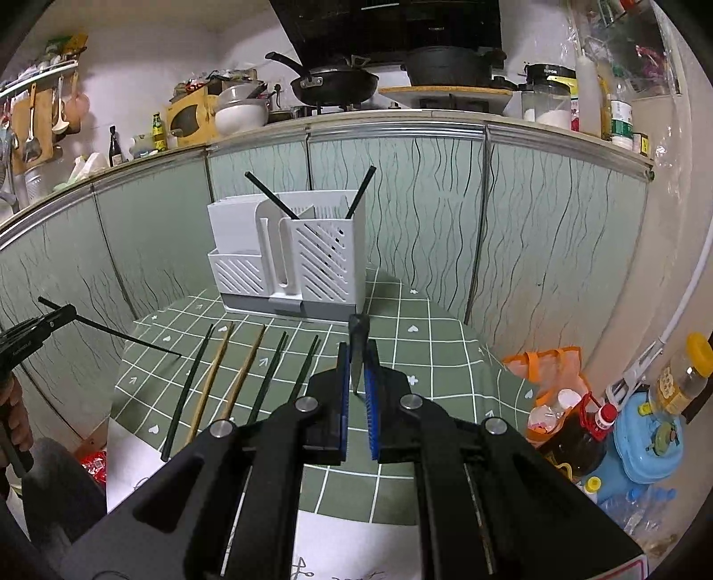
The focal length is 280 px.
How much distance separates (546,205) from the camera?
1.536ft

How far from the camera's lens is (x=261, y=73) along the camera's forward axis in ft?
3.671

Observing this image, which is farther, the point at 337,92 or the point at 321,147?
the point at 337,92

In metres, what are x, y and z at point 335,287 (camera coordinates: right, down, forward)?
(-0.024, 0.003, 0.371)

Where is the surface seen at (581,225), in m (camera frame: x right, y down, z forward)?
(0.510, -0.133, 0.445)

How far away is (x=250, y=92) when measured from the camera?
69.6cm

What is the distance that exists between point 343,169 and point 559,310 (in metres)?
0.665

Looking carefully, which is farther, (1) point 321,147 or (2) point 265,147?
(2) point 265,147

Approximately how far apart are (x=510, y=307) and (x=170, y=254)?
1.048 metres

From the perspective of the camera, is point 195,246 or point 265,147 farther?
point 195,246

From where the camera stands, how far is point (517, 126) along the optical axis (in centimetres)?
42.4

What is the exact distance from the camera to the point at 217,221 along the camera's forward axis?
383 millimetres

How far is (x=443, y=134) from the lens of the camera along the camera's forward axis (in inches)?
20.11

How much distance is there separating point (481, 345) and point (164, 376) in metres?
0.450

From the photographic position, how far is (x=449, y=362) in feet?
1.070

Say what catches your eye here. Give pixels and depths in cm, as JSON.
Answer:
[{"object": "white slatted utensil holder", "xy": [298, 257], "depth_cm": 35.7}, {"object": "green checked bench", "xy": [427, 338], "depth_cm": 37.3}]

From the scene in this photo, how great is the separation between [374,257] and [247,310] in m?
0.402

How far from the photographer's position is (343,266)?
35.3 centimetres
